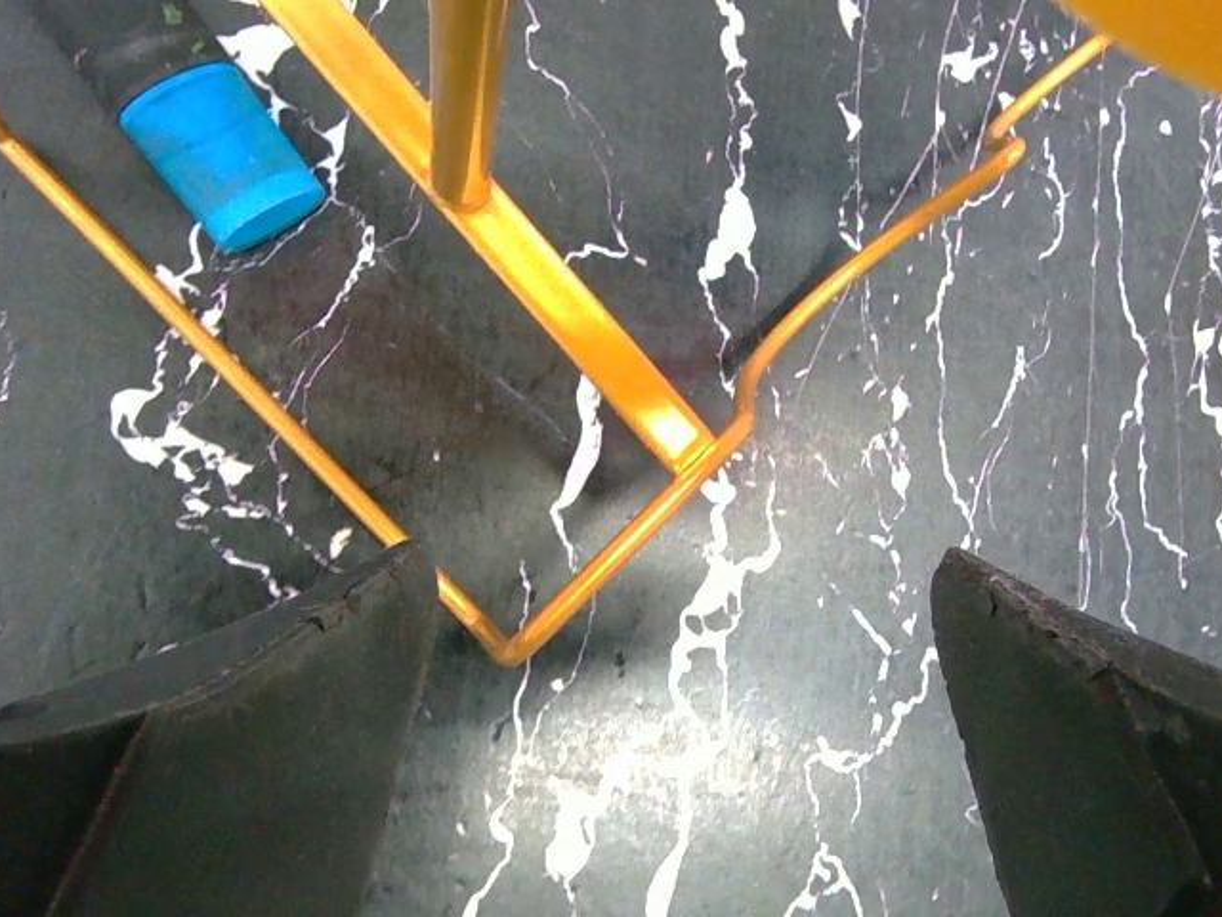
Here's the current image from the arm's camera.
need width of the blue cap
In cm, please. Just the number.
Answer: 2.5
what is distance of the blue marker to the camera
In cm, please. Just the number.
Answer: 17.0
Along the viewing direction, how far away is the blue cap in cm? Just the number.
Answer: 17.2
